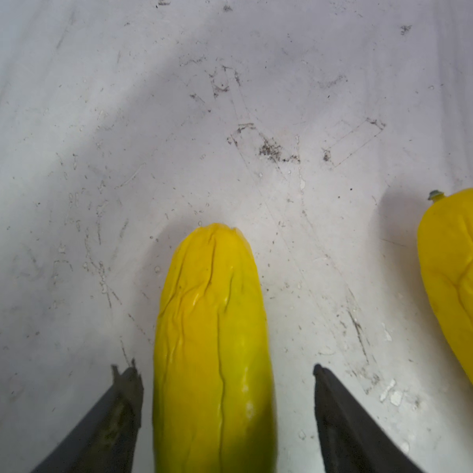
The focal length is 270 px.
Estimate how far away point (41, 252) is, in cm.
15.4
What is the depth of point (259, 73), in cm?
19.9
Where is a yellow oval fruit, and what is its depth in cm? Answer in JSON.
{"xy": [214, 419], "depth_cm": 8.3}
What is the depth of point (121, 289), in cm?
14.6
